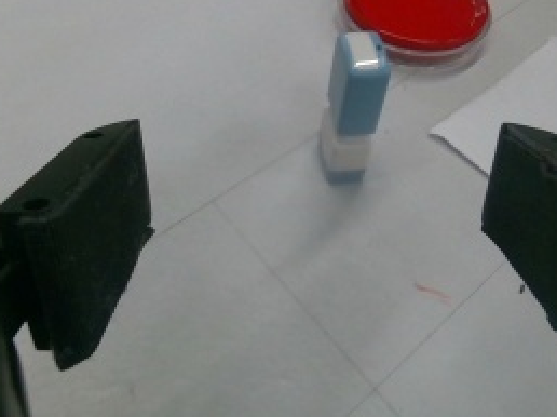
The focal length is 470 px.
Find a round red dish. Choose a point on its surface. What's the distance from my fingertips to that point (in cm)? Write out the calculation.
Where the fingertips would meet: pixel (308, 174), depth ≈ 10.8 cm
Round red dish: pixel (415, 1), depth ≈ 24.6 cm
Ahead = object depth - fingertip depth = 24.6 - 10.8 = 13.8 cm
Right of the fingertips ≈ 6.3 cm
Down from the fingertips ≈ -9.7 cm
Straight-line distance = √(ahead² + right² + down²) = √(13.8² + 6.3² + (-9.7)²) = 18.0 cm
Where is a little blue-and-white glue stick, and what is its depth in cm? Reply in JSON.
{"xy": [361, 70], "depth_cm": 14.9}
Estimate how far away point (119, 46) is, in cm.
23.6
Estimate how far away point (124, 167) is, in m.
0.095
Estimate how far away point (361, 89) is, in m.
0.153
